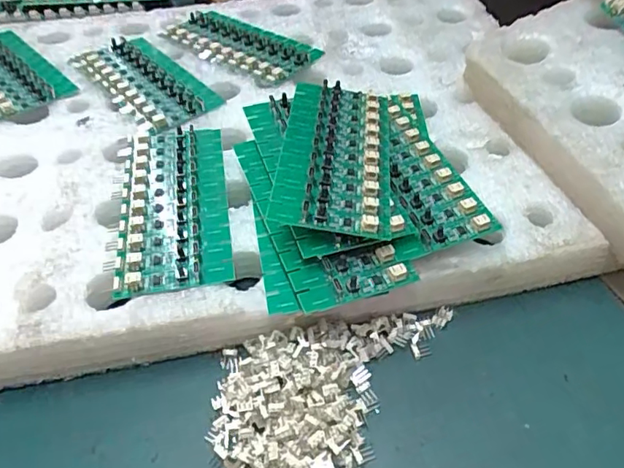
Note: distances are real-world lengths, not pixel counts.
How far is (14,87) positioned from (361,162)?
29.4cm

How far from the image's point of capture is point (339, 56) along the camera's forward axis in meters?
0.460

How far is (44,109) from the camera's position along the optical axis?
0.415 m

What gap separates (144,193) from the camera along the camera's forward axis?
33.7 cm

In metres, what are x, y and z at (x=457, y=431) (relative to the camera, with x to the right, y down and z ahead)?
(0.072, 0.097, 0.265)

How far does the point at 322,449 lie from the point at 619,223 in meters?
0.191

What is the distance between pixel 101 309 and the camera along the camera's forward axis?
0.937 feet

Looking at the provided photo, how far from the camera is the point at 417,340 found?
29.6cm

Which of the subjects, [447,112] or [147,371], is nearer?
[147,371]

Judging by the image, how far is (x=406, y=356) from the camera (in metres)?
0.292

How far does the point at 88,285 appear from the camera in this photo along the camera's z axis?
0.969 feet

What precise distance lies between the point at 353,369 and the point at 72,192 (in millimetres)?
207

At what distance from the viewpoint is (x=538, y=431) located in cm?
26.1

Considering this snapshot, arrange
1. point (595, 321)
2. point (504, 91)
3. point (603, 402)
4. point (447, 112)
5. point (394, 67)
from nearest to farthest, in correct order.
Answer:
point (603, 402) < point (595, 321) < point (504, 91) < point (447, 112) < point (394, 67)

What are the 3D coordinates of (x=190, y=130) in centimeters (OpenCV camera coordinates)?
(-8.5, -7.3, 38.6)

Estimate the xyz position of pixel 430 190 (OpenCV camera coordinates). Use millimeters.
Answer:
(69, -25, 315)

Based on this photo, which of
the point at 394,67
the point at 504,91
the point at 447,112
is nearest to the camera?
the point at 504,91

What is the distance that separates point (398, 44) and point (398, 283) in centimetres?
26.1

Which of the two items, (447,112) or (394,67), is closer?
(447,112)

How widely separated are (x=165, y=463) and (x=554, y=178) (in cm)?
26.8

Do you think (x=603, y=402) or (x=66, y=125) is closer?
(x=603, y=402)

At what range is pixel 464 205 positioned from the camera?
300mm

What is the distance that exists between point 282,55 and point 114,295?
255 millimetres
